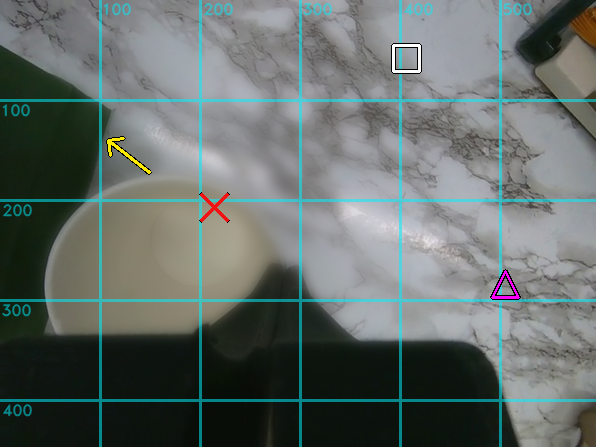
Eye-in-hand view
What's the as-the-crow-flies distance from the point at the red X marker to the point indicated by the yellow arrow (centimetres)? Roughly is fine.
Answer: 13
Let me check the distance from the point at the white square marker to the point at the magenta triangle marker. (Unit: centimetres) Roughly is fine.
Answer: 22
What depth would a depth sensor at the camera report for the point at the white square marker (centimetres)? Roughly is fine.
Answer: 31
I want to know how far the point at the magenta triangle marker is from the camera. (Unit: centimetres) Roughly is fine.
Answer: 34
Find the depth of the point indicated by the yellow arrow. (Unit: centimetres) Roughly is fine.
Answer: 28
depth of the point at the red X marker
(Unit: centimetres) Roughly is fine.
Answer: 21
